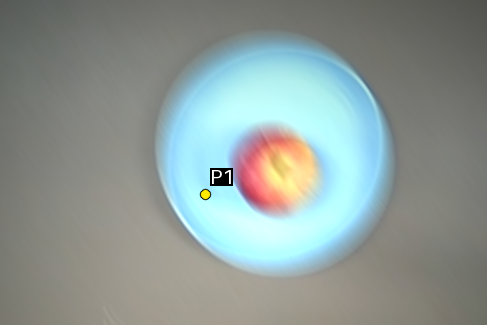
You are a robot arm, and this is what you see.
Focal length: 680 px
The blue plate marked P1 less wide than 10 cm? no
